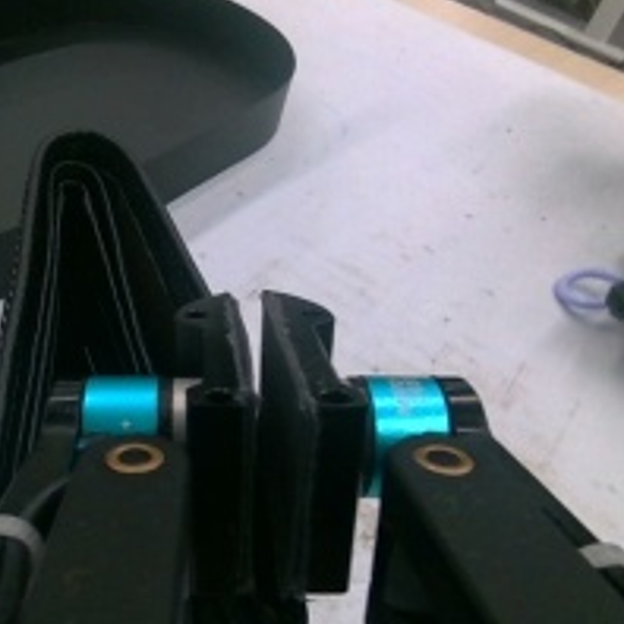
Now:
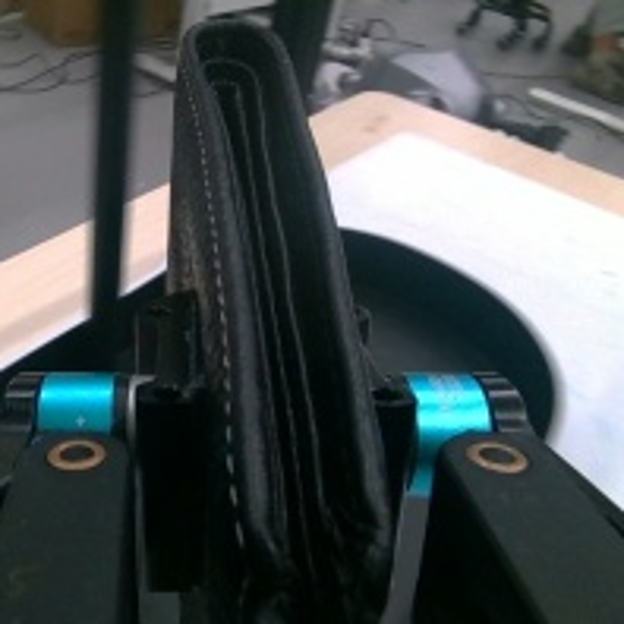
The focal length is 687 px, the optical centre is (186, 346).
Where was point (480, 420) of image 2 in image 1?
on the gripper
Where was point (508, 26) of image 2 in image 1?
out of view
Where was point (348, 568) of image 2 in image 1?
on the gripper
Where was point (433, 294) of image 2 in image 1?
[229, 31]
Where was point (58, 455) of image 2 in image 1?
on the gripper
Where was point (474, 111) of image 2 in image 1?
hidden
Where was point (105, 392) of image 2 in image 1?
on the gripper
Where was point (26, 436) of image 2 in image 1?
on the gripper
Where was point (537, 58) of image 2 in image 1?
out of view
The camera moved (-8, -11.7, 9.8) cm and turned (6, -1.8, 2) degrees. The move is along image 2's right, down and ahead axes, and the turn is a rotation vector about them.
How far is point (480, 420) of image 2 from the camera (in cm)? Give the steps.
Match in image 1: it moves with the camera, so can't triangulate
Depth ≈ 8.8 cm
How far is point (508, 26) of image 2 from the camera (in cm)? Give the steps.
Match in image 1: out of view, so can't triangulate
Depth ≈ 329.3 cm
